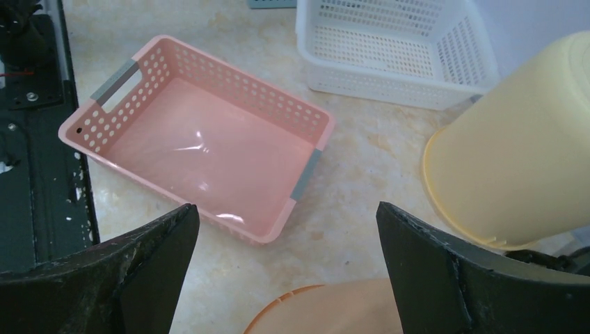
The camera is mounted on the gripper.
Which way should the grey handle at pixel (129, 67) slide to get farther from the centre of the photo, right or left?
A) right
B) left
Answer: B) left
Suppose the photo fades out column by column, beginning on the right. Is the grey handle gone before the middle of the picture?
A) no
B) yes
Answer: A) no
